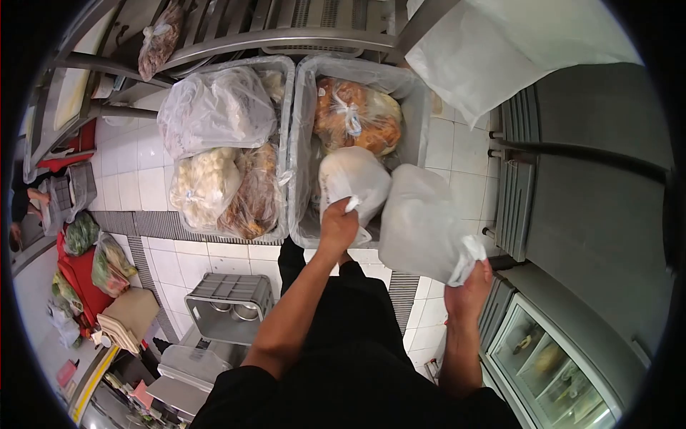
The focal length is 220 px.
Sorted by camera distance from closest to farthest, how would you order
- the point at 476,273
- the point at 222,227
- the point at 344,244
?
1. the point at 476,273
2. the point at 344,244
3. the point at 222,227

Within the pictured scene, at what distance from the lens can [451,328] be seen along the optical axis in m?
0.306

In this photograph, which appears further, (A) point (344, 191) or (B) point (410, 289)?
(B) point (410, 289)

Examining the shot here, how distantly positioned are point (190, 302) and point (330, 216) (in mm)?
1248

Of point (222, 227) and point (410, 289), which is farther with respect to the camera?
point (410, 289)

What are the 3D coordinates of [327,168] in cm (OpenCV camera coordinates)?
(-4.3, -13.2, 53.6)

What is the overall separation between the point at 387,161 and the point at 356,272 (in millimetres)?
517

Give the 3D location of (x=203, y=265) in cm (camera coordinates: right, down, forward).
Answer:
(-97.2, 29.8, 127.8)

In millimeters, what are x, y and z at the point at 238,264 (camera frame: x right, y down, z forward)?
(-690, 279, 1297)

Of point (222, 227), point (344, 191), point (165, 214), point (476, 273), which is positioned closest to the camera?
point (476, 273)

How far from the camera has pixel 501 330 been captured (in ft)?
3.191

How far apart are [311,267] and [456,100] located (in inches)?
19.87

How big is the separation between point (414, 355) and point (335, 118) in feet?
6.656

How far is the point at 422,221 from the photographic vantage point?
35.3cm

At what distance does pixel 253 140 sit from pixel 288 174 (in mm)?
129

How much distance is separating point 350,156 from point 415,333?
1.610 metres

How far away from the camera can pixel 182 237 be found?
3.970ft

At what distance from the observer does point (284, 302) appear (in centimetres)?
36.2

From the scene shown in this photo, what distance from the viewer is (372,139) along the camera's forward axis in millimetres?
617

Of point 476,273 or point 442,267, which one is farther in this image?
point 442,267

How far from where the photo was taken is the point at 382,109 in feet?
1.935

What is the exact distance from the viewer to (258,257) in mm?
1283

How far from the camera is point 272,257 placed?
1.288 m
